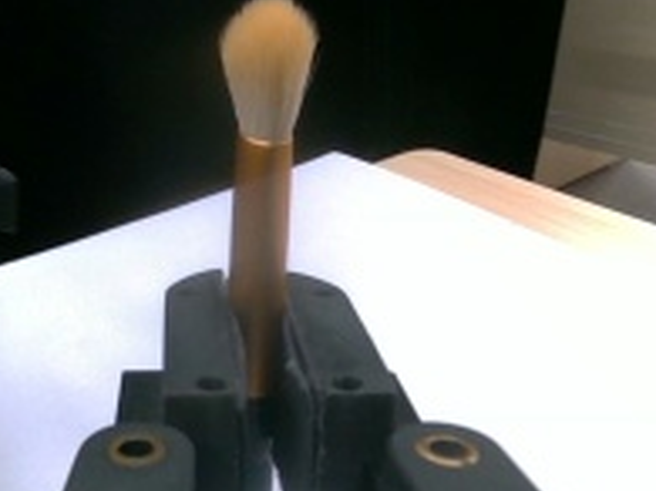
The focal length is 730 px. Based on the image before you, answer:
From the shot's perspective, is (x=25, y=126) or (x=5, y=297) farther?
(x=25, y=126)

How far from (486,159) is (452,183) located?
842 millimetres

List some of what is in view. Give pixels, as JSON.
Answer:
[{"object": "makeup brush", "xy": [260, 173]}]

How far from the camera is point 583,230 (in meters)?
0.554

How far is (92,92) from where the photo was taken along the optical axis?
104.9cm

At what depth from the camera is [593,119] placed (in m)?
1.723

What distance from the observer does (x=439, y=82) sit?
140.9cm

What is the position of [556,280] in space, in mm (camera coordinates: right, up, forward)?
(129, -21, 456)

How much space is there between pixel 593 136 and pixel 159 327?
4.906 feet

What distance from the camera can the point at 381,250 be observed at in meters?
0.499

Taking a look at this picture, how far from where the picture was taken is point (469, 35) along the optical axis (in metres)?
1.353

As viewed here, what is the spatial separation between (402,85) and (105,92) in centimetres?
59.4

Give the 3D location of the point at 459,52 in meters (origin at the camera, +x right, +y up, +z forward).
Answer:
(0.221, 0.338, 1.371)

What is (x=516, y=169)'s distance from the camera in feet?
4.747

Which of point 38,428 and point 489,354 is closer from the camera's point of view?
point 38,428

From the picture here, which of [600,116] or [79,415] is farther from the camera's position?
[600,116]

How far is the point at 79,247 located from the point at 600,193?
166.3 centimetres

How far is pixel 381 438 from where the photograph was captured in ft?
0.246
